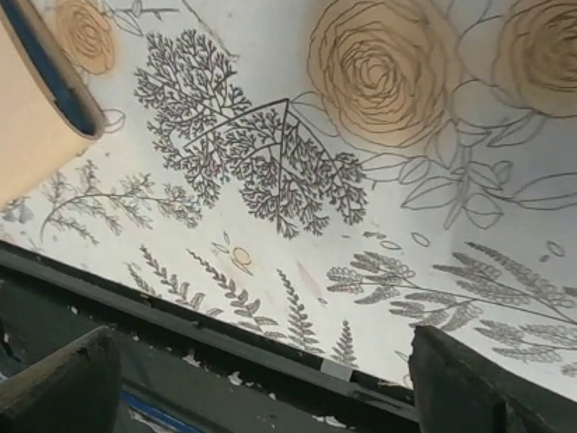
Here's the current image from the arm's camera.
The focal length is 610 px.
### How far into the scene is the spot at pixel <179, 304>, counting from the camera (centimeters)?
26.3 centimeters

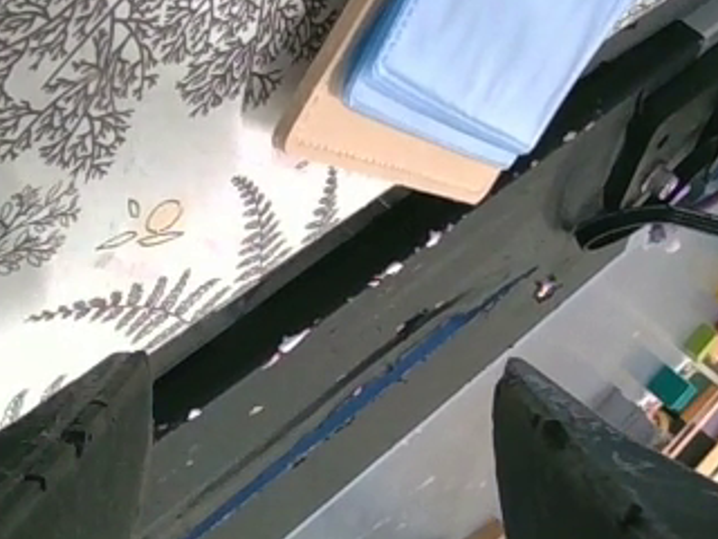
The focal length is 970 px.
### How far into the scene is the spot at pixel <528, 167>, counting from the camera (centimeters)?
27.4 centimeters

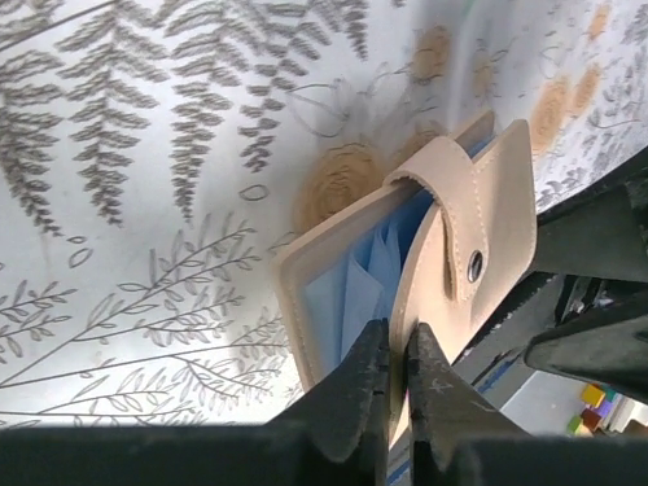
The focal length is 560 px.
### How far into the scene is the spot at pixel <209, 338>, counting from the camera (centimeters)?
16.8 centimeters

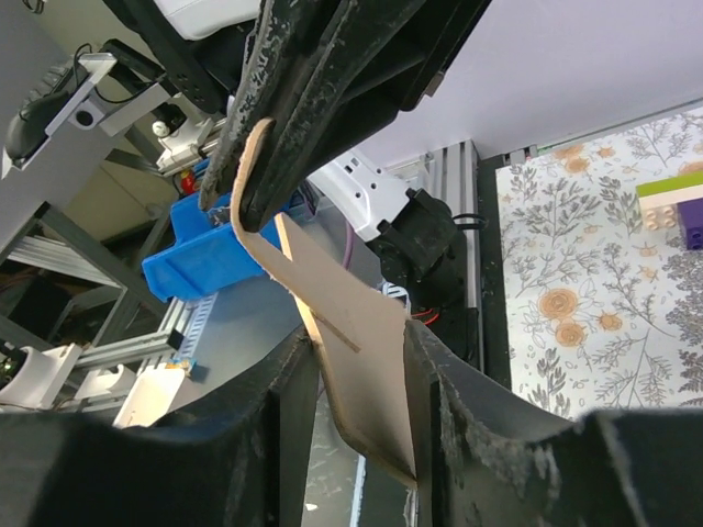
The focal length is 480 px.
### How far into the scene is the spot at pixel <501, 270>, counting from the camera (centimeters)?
56.6 centimeters

